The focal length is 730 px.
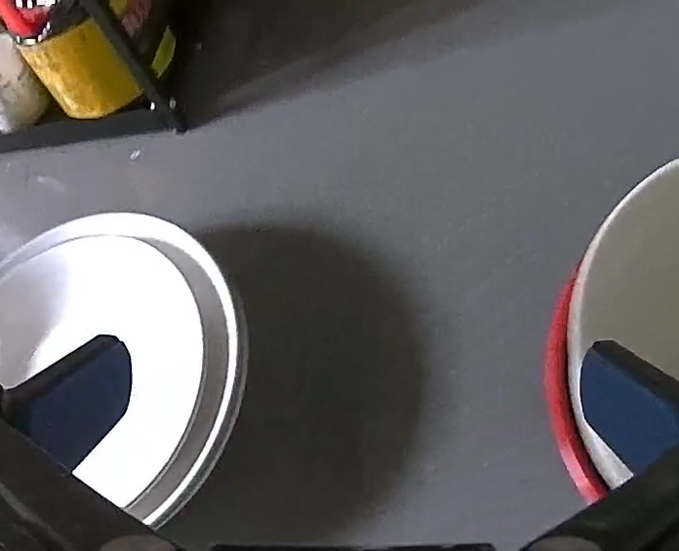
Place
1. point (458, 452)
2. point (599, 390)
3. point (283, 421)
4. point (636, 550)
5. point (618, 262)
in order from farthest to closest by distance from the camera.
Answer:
1. point (283, 421)
2. point (458, 452)
3. point (618, 262)
4. point (599, 390)
5. point (636, 550)

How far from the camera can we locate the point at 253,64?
50.6 cm

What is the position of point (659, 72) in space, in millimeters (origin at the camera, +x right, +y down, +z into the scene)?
(195, -119, 398)

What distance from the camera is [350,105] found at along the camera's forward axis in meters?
0.458

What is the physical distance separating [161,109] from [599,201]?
0.289 meters

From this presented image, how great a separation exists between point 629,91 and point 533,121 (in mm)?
63

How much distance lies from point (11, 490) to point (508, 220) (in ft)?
1.123

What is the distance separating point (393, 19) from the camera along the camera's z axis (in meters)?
0.487

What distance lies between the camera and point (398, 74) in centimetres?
45.9

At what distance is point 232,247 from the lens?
431 millimetres

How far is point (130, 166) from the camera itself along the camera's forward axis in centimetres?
49.1

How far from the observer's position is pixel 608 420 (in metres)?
0.120

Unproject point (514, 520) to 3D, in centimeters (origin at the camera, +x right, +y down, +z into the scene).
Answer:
(7.7, 11.2, 30.9)

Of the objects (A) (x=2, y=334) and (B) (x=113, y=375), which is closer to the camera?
(B) (x=113, y=375)

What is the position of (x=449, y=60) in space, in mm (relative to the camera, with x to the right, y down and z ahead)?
(71, -138, 452)

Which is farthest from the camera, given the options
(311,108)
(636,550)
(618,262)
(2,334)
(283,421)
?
(311,108)

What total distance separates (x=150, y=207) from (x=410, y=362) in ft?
0.690

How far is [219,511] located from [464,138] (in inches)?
9.86

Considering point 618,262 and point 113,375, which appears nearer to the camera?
point 113,375

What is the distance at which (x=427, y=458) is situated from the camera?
33.6 cm

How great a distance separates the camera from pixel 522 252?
372mm

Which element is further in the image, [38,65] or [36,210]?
[36,210]

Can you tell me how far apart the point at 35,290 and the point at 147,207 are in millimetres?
95
